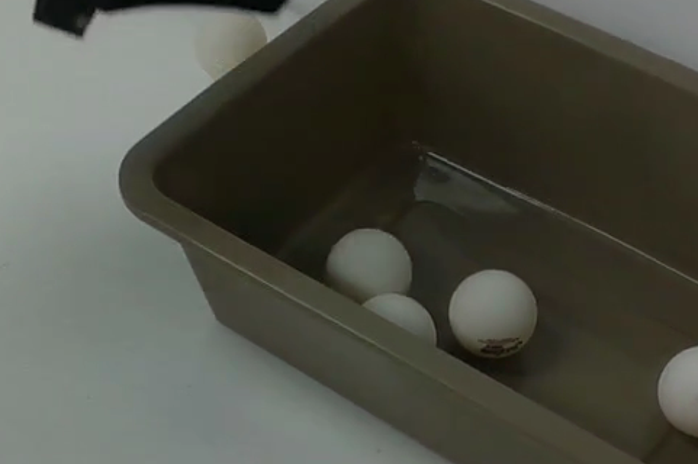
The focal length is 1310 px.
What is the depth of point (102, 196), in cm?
69.2
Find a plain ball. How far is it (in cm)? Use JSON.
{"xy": [495, 303], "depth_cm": 58.9}
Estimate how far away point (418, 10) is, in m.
0.66
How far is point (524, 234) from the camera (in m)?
0.67
